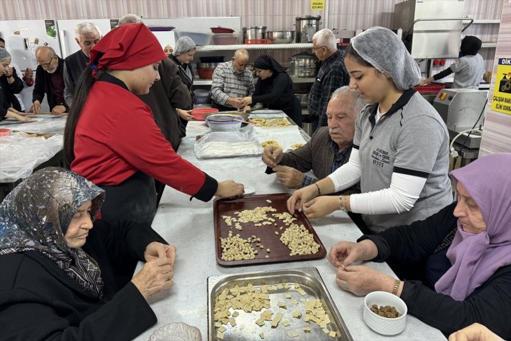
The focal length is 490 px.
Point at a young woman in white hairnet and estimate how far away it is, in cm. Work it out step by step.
Pixel: (386, 142)
Opposite edges: (380, 229), (394, 33)
Size in the image = √((394 - 380)² + (229 - 33)²) = 196 px
Physical size ≈ 73.2 cm
Distance from the camera = focal length × physical size / size in the image = 490 × 73.2 / 196 = 183.0 cm
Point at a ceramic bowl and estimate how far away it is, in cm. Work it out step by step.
Pixel: (381, 320)
Opposite edges: (367, 294), (401, 331)
Size in the image = √((401 - 367)² + (331 - 294)²) = 50 px
Physical size ≈ 14.2 cm
Distance from the camera = focal length × physical size / size in the image = 490 × 14.2 / 50 = 139.2 cm
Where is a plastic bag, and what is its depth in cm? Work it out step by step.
Pixel: (228, 144)
Opposite edges: (193, 147), (259, 143)
Size in the image = √((259 - 193)² + (147 - 143)²) = 66 px
Physical size ≈ 40.5 cm
Distance from the camera = focal length × physical size / size in the image = 490 × 40.5 / 66 = 300.7 cm
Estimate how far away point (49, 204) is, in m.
1.37
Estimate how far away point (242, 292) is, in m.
1.53
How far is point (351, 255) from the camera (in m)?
1.62
